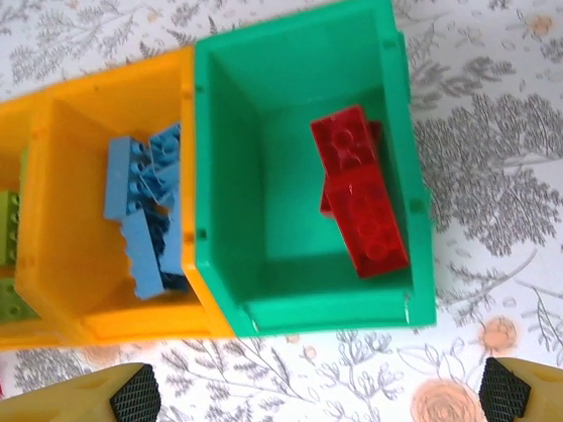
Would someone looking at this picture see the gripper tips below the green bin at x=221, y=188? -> yes
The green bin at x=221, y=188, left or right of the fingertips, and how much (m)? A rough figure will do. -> 0.05 metres left
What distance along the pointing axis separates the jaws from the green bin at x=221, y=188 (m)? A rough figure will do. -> about 0.15 metres
